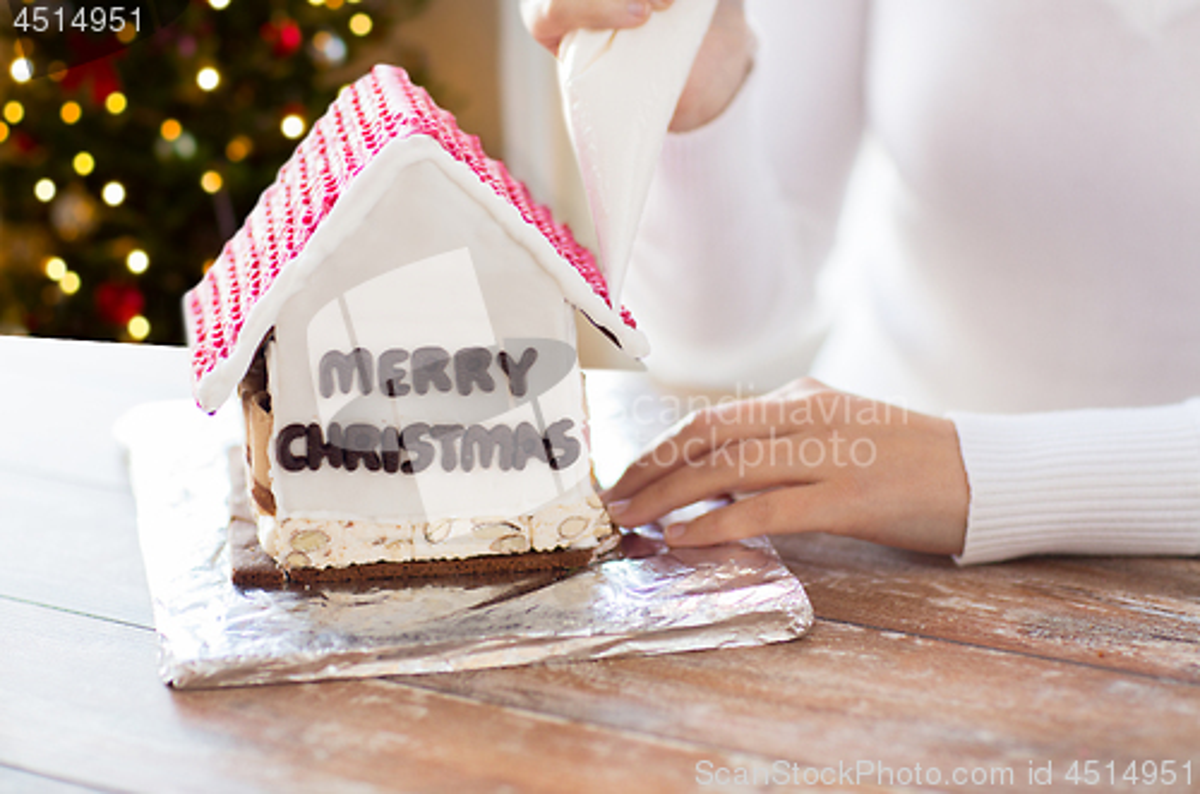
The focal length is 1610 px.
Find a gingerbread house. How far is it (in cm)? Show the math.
Location: (406, 346)
Edges: (344, 92), (459, 567)
Size in the image = √((459 − 344)² + (567 − 92)²) = 489 px
Real size ≈ 19.2 cm
Distance from the camera = focal length × real size / size in the image = 1610 × 19.2 / 489 = 63.2 cm
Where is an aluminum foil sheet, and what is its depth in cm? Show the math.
Location: (416, 612)
Edges: (147, 560), (800, 632)
Size in the image = √((800 − 147)² + (632 − 560)²) = 657 px
Real size ≈ 24.9 cm
Distance from the camera = focal length × real size / size in the image = 1610 × 24.9 / 657 = 61.0 cm
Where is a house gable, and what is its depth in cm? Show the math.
Location: (428, 313)
Edges: (418, 519), (433, 159)
Size in the image = √((433 − 418)² + (519 − 159)²) = 360 px
Real size ≈ 14.0 cm
Distance from the camera = focal length × real size / size in the image = 1610 × 14.0 / 360 = 62.6 cm
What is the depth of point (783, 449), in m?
0.687
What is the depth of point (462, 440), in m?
0.638
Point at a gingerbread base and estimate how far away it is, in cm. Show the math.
Location: (378, 572)
Edges: (229, 543), (603, 552)
Size in the image = √((603 − 229)² + (552 − 543)²) = 374 px
Real size ≈ 15.0 cm
Distance from the camera = focal length × real size / size in the image = 1610 × 15.0 / 374 = 64.6 cm
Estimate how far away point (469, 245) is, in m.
0.615
